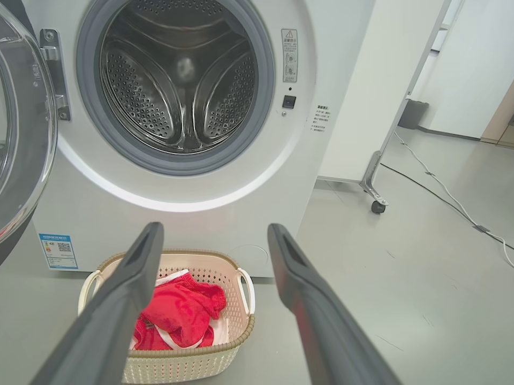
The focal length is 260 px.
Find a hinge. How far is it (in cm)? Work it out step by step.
Pixel: (50, 46)
Edge pixels: (46, 29), (63, 120)
Size in the image = √((63 - 46)² + (120 - 29)²) = 93 px
True size ≈ 13.4 cm
Distance from the camera = focal length × true size / size in the image = 260 × 13.4 / 93 = 37.5 cm
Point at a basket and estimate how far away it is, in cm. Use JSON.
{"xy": [154, 367], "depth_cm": 40.6}
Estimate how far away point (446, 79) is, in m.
2.50
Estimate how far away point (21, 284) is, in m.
0.58
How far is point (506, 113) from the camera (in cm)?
264.2
